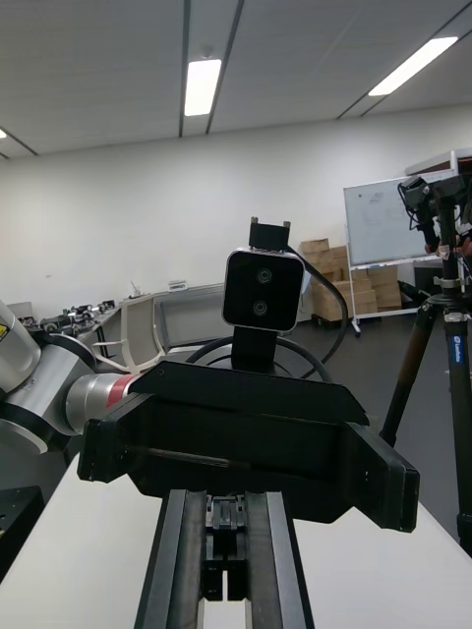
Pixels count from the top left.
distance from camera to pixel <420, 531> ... 24 in
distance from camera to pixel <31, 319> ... 138 in
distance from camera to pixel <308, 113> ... 183 in
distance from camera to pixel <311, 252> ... 193 in
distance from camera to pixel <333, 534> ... 24 in
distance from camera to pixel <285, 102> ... 166 in
